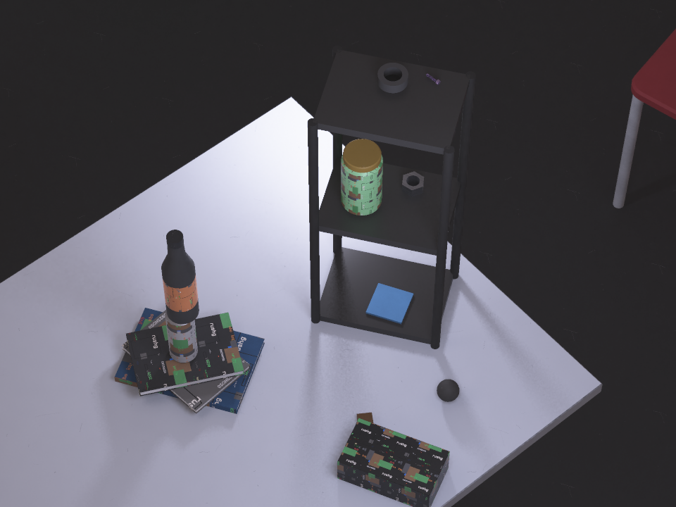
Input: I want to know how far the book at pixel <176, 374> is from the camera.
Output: 3.78 metres.
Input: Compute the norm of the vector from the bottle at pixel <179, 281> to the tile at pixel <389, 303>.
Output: 0.50 metres.
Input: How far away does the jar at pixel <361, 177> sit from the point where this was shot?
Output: 3.57 metres.
